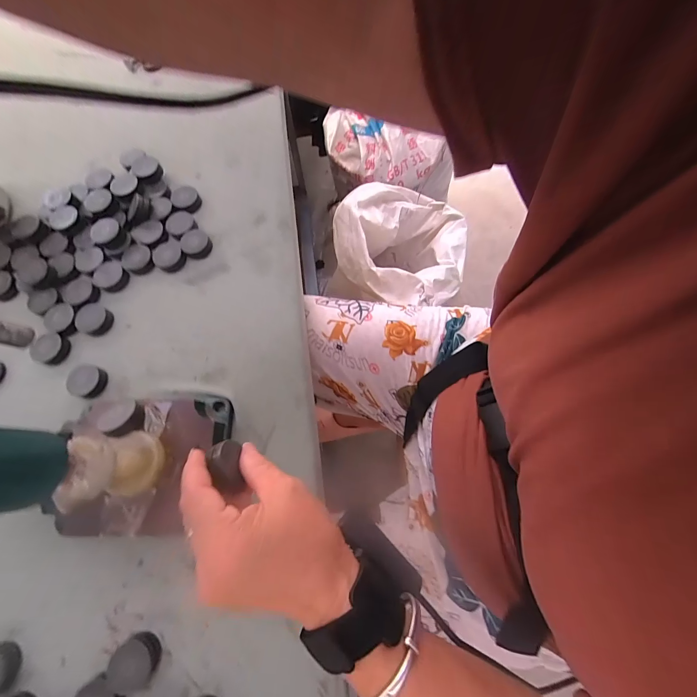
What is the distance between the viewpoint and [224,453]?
0.22 m

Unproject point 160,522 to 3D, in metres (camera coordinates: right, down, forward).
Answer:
(-0.153, 0.142, 0.260)

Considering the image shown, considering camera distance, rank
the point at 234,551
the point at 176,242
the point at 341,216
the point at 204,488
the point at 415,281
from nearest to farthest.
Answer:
1. the point at 234,551
2. the point at 204,488
3. the point at 176,242
4. the point at 341,216
5. the point at 415,281

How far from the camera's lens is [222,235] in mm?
392

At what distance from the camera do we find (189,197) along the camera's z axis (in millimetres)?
392

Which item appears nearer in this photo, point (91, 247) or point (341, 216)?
point (91, 247)

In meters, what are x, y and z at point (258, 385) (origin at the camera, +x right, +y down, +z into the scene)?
(-0.089, 0.037, 0.320)

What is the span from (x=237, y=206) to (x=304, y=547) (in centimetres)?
38.3

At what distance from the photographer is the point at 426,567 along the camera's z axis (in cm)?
33.9

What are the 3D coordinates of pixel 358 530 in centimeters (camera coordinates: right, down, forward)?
(0.7, 13.6, 23.9)

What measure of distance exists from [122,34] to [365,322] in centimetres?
31.0

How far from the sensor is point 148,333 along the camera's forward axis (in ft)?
1.15

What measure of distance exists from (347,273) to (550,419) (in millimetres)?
529

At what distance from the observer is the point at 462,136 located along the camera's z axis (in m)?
0.15

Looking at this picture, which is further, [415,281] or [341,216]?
[415,281]

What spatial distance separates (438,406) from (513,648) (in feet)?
0.65

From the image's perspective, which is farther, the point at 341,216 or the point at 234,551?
the point at 341,216

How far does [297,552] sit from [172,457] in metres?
0.16

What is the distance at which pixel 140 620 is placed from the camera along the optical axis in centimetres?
26.5

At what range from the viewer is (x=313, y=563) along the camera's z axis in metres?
0.18

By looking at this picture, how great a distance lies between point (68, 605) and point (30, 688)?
0.06m

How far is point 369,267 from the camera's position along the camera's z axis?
0.61 metres

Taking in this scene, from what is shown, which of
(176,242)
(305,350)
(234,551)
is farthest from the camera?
(176,242)
